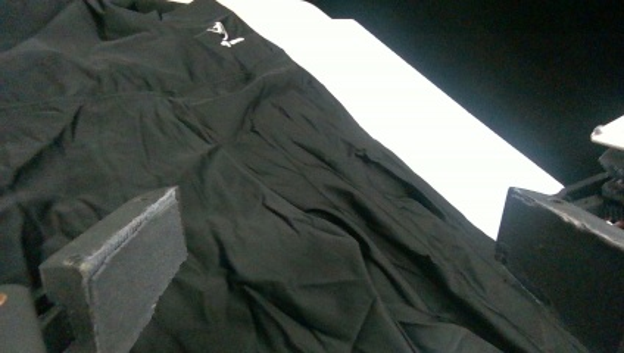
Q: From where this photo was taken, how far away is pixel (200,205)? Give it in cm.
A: 18.8
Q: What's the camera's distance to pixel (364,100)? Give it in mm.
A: 368
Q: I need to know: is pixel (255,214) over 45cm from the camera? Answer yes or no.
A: no
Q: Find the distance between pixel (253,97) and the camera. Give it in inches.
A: 10.9
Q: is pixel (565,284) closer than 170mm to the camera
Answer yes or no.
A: yes
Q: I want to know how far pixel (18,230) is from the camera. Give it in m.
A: 0.145
